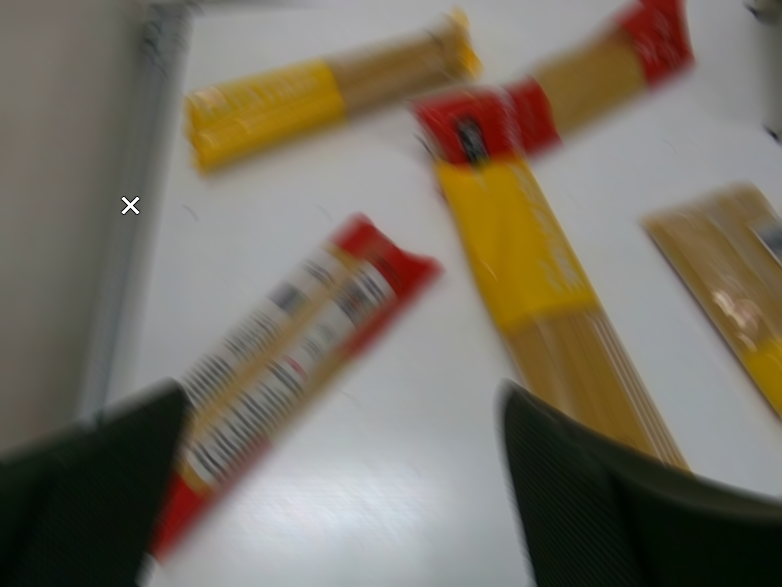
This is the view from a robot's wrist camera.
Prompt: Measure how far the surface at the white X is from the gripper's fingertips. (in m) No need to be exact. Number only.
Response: 0.43

